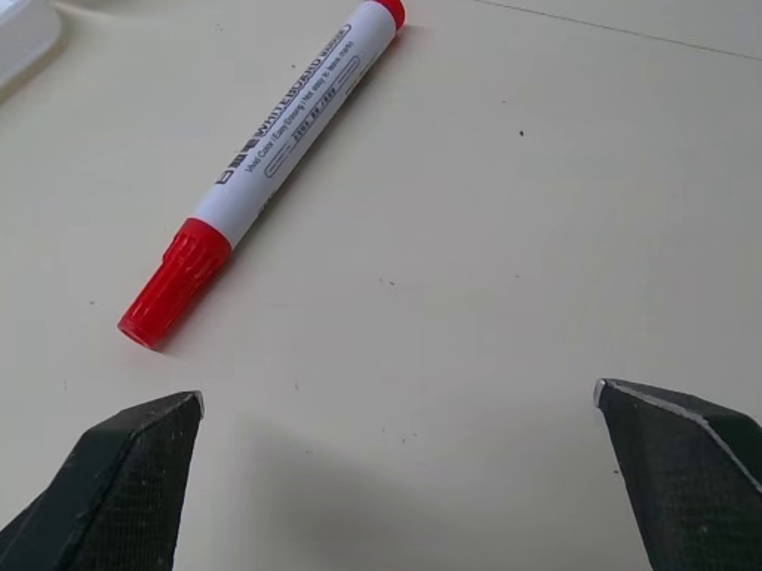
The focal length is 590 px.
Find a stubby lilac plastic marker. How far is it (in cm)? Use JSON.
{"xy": [279, 144], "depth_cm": 15.8}
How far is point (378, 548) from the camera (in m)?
0.11
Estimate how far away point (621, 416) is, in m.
0.09
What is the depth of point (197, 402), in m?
0.10
